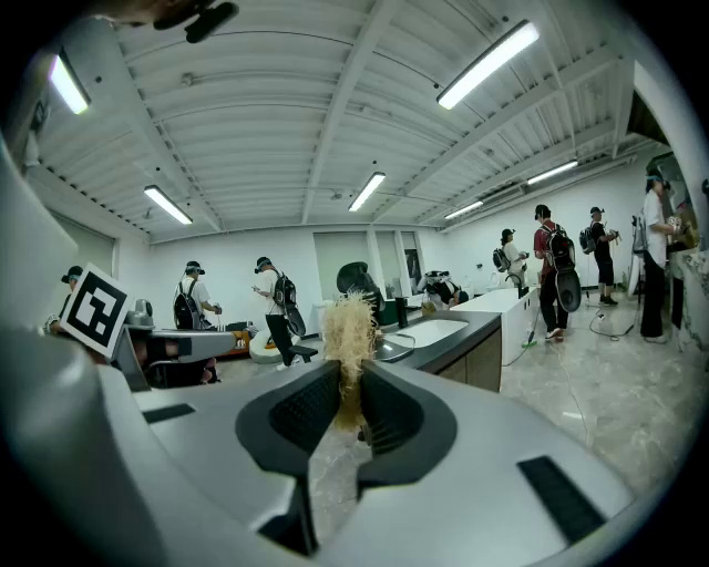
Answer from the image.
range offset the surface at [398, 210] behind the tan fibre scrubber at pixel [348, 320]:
4.08 m
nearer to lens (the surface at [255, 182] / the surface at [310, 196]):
the surface at [255, 182]
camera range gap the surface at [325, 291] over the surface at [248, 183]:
1.87 m
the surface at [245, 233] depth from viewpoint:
3.43 m
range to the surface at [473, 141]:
1.62 m
